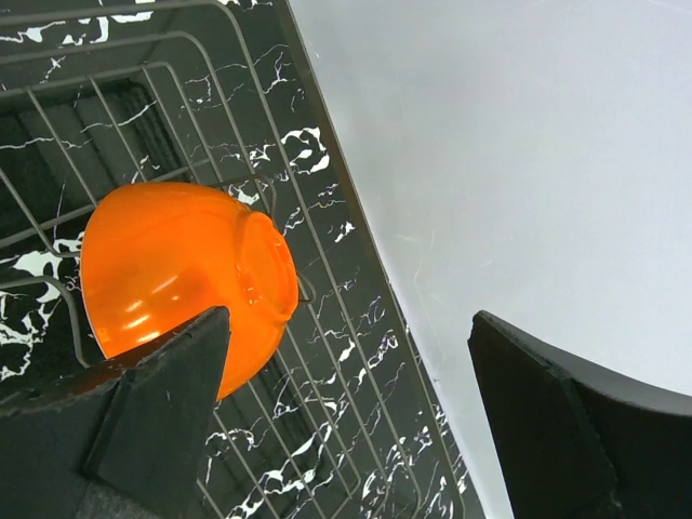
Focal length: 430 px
Q1. If I'm looking through this camera, how far away is the orange bowl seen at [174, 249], in metres? No need to be exact. Reply in plain English.
A1. That's 0.18 meters.

Q2. Please say whether the orange bowl lies to the right of the robot's hand. Return a boolean.
A2. False

Q3. Along the approach direction, how far is the dark dish rack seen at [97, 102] past the fingertips, in metres? No need to be exact. Reply in plain English.
A3. Approximately 0.15 meters.

